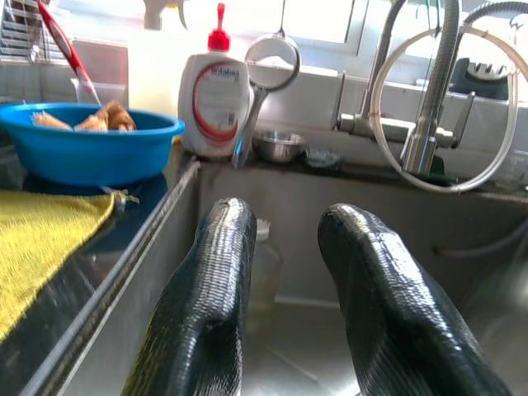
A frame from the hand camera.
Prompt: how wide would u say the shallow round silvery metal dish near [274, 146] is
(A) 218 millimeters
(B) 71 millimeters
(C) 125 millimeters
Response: B

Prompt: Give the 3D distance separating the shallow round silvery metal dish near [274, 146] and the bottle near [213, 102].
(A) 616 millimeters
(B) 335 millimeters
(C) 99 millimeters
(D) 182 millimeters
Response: C

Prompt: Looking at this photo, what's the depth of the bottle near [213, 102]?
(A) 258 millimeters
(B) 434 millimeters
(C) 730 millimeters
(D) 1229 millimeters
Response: B

